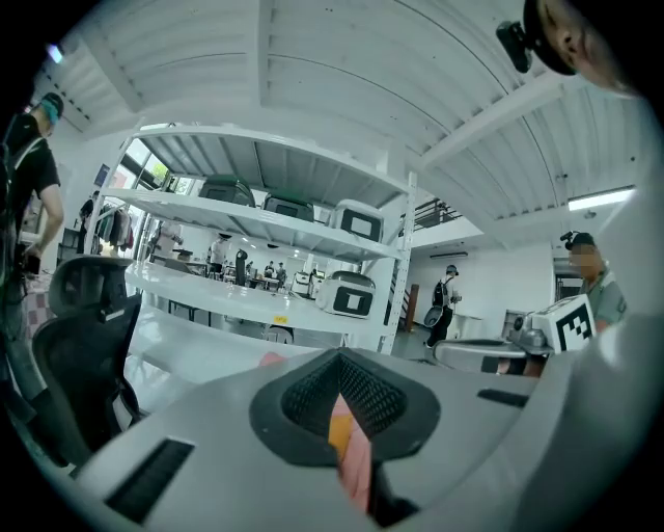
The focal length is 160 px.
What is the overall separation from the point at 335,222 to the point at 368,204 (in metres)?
0.514

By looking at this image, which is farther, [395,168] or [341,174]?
[395,168]

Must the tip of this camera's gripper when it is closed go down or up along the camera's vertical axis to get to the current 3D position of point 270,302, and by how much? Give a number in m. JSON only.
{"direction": "down", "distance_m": 0.140}

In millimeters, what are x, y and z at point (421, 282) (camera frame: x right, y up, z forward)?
(2760, -495, 4663)

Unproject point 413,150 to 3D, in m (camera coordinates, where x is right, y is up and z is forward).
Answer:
(0.930, 1.400, 1.513)

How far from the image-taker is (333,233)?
71.2 centimetres

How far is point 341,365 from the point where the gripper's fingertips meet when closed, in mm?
19

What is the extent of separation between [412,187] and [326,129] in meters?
1.132

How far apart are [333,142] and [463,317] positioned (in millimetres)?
4427

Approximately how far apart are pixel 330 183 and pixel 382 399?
3.650 feet

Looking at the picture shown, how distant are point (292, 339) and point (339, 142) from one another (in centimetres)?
203.4

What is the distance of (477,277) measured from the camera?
3078 mm

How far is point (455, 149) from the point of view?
111.4cm

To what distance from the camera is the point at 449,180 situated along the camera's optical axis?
1716mm

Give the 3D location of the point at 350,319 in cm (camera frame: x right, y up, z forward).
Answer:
(7.8, -28.8, 82.7)

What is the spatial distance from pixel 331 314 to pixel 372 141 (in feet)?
5.755

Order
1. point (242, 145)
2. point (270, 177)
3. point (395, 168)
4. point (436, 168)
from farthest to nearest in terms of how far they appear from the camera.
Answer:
point (436, 168)
point (395, 168)
point (270, 177)
point (242, 145)

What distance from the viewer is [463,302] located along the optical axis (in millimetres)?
3336

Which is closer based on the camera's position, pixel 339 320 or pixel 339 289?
pixel 339 320

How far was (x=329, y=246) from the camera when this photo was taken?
40.82 inches

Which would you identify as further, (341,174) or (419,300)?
(419,300)

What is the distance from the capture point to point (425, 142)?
1349 millimetres

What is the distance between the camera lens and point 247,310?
1.951ft

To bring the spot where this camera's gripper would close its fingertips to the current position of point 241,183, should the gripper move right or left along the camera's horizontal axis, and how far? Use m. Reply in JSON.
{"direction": "left", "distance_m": 0.551}

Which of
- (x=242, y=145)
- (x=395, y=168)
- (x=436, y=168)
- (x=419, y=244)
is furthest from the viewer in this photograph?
(x=419, y=244)

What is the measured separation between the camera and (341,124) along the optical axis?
4.275 feet

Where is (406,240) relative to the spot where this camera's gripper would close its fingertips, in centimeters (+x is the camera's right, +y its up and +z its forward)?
(38.9, 20.1, 72.5)
